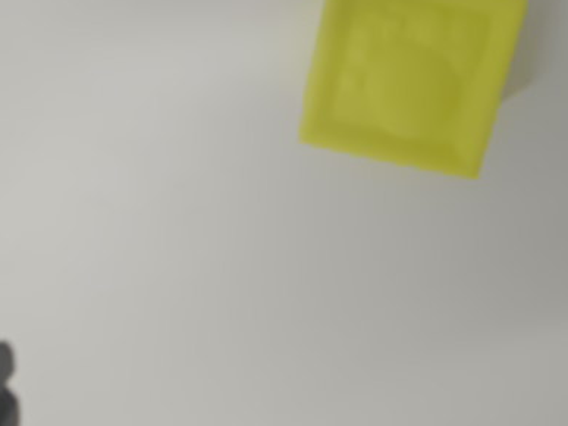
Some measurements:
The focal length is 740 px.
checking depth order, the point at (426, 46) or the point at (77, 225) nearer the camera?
The point at (426, 46).
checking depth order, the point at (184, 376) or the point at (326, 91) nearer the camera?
The point at (326, 91).
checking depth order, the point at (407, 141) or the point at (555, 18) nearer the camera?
The point at (407, 141).
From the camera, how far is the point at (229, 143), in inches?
10.6in.
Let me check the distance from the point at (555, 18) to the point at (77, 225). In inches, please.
7.4in.
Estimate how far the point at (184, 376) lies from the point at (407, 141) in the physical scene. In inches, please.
5.6in.
